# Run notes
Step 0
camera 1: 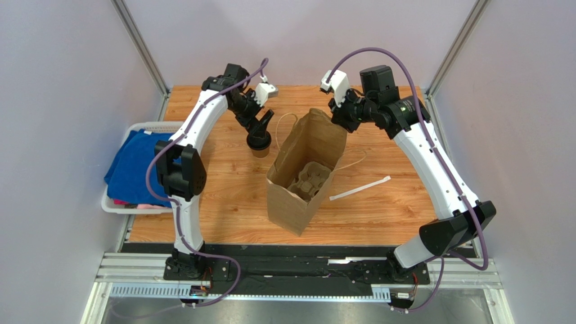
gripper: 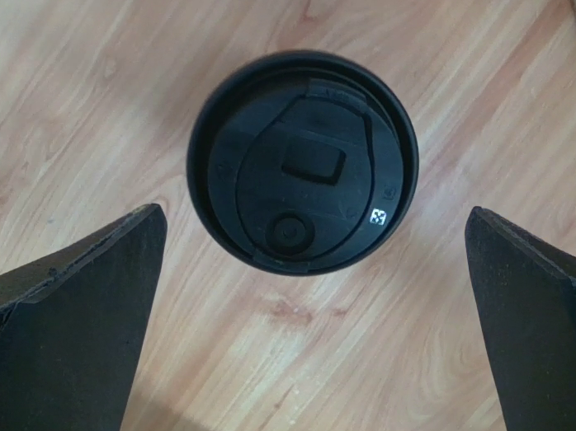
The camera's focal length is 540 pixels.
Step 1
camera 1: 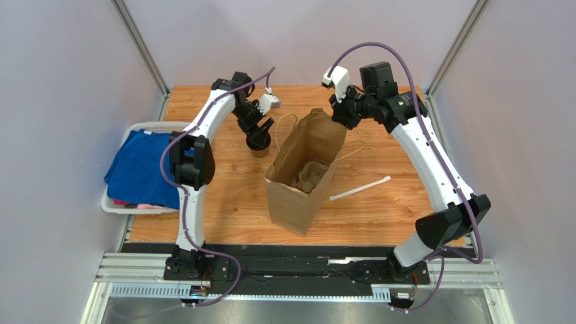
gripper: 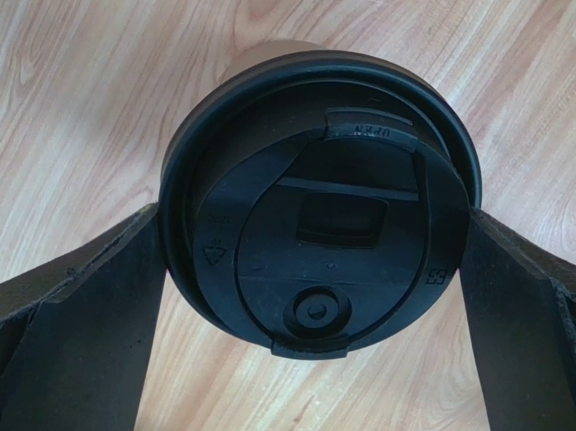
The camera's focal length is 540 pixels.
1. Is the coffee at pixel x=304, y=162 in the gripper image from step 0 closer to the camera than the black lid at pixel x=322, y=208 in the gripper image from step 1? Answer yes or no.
No
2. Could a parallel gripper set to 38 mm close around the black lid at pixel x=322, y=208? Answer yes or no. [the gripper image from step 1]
No
